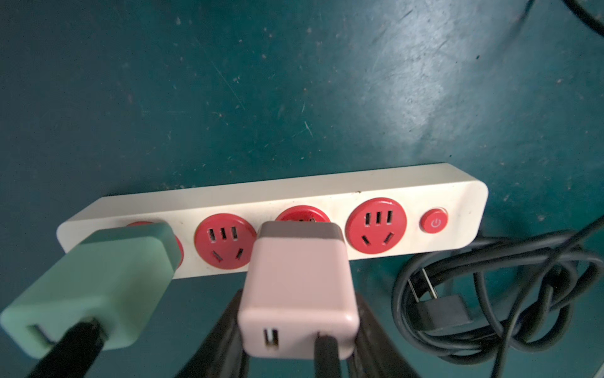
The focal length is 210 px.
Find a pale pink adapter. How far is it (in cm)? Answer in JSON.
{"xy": [293, 278], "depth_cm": 7.6}
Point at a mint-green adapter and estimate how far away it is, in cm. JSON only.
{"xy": [98, 278], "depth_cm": 7.9}
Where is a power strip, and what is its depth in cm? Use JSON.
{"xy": [327, 192], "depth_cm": 11.9}
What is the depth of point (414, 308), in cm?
15.4
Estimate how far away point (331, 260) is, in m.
0.083
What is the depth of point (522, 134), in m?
0.141
